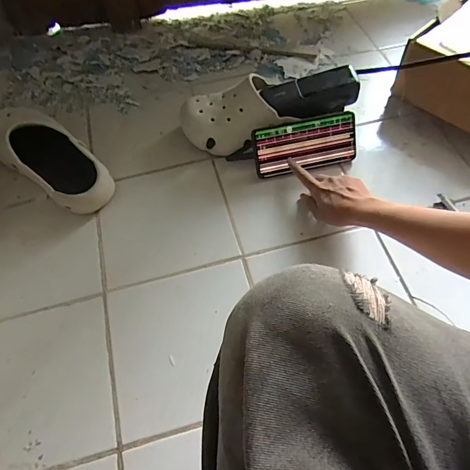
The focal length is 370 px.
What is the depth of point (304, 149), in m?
0.583
